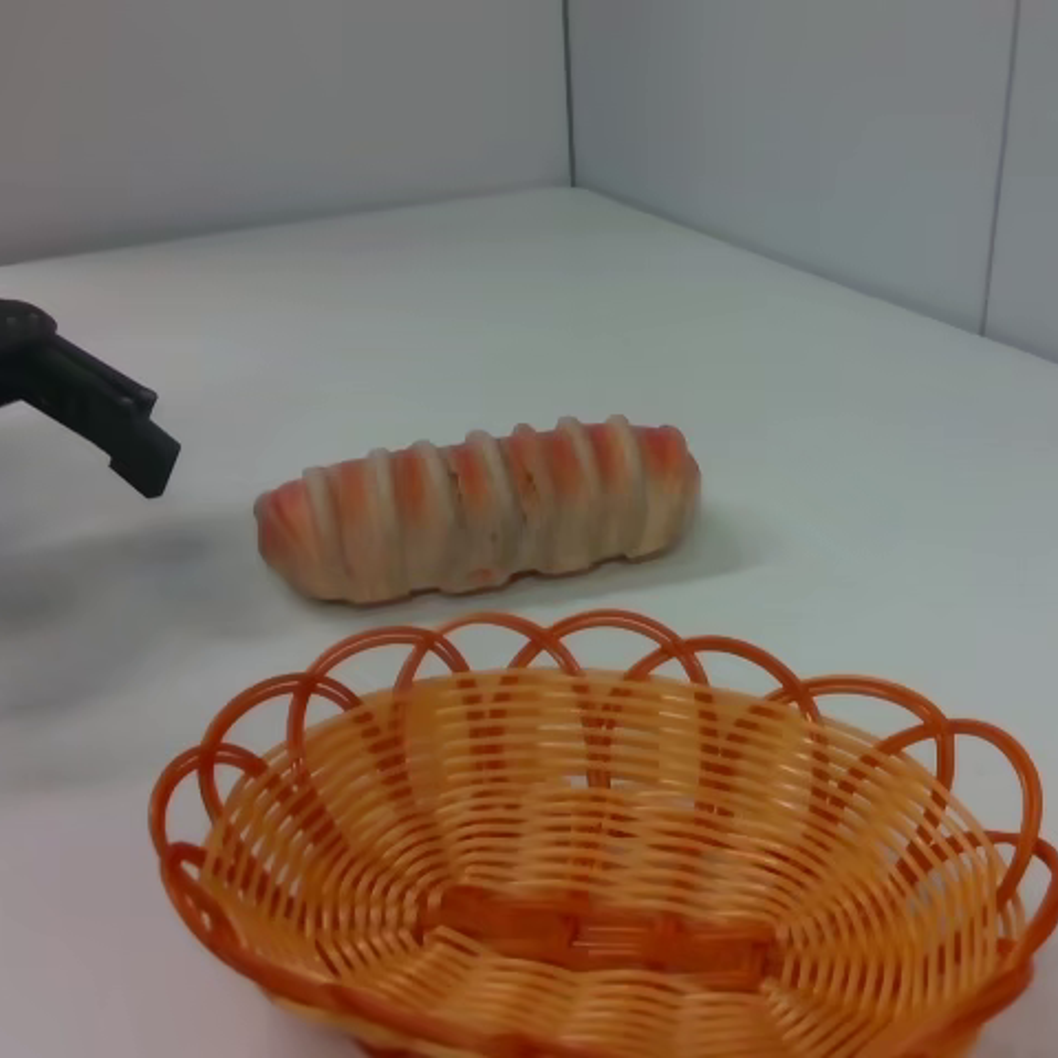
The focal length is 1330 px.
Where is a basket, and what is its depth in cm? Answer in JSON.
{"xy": [563, 858], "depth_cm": 29.8}
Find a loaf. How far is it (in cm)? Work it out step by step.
Location: (382, 527)
Edge pixels: (261, 549), (698, 472)
Apparent size = √((698 - 261)² + (549 - 472)²) = 444 px
Actual size ≈ 14.4 cm
Depth = focal length · actual size / apparent size = 1330 · 14.4 / 444 = 43.1 cm
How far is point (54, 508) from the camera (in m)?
0.503
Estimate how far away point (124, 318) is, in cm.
71.5
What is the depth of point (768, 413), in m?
0.568
